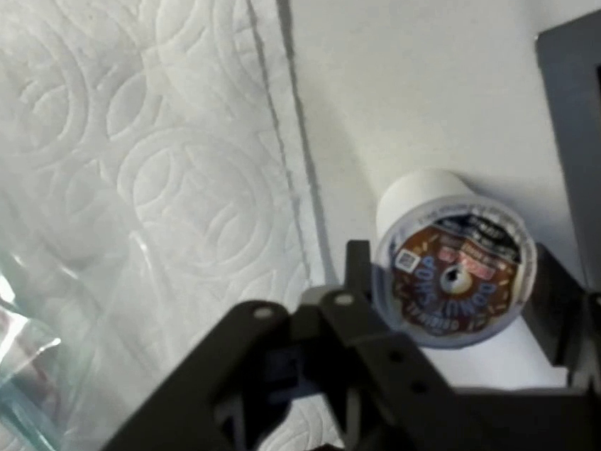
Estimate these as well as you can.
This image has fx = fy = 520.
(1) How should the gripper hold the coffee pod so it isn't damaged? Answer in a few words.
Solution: Gently by its sides, without piercing the lid
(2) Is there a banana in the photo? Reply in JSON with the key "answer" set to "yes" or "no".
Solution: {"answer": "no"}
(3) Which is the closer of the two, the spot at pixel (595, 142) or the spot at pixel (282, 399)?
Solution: The spot at pixel (282, 399).
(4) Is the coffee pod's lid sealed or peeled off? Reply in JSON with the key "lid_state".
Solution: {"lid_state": "sealed"}
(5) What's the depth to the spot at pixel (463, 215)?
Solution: Approximately 0.143m.
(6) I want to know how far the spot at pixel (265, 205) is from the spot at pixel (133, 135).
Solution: Roughly 0.051m in a straight line.
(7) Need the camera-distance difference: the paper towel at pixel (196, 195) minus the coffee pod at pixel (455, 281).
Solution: by 0.045m
